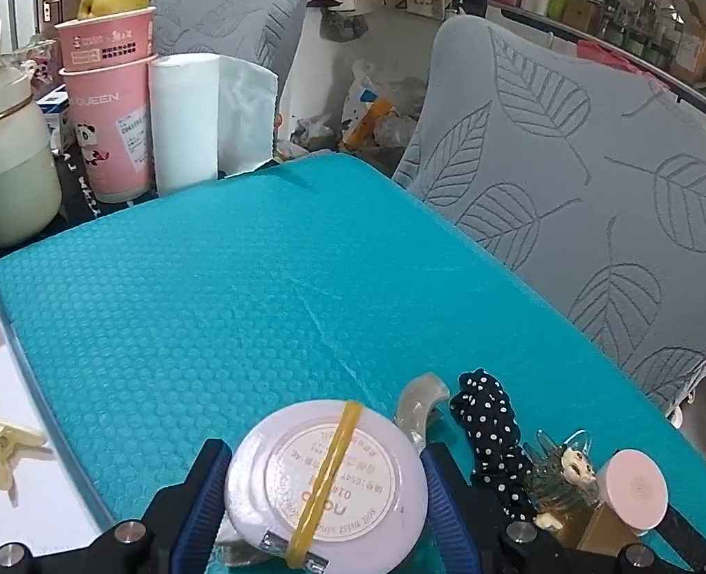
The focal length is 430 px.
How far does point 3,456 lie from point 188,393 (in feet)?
0.352

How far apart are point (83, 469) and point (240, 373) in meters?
0.098

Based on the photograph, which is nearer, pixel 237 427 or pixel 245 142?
pixel 237 427

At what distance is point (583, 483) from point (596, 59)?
4.399 feet

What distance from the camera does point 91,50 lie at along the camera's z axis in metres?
0.244

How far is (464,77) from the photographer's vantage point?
42.2 centimetres

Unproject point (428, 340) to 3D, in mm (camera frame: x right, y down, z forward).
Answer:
(47, 33, 261)

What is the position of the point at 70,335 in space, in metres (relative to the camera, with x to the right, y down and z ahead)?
(-0.169, 0.025, 0.214)

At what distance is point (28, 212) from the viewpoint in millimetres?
271

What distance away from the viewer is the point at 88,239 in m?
0.274

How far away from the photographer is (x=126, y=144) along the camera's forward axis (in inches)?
12.34

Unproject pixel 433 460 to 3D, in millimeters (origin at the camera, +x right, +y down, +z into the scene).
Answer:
(22, 45, 104)

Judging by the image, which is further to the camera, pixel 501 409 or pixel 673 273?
pixel 673 273

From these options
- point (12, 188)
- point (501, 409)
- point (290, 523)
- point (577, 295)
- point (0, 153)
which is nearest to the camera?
point (290, 523)

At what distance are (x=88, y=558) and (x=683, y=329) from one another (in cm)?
39.8

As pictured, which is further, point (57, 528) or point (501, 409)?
point (501, 409)

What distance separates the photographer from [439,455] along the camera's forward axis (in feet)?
0.345

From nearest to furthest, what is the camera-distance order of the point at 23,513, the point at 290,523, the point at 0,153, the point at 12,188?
the point at 290,523
the point at 23,513
the point at 0,153
the point at 12,188

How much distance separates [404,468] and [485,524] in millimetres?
34

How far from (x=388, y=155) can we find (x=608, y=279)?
5.285ft

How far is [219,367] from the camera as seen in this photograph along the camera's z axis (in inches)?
8.64

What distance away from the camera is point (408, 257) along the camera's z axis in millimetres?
319

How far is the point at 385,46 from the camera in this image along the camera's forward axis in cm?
199.5
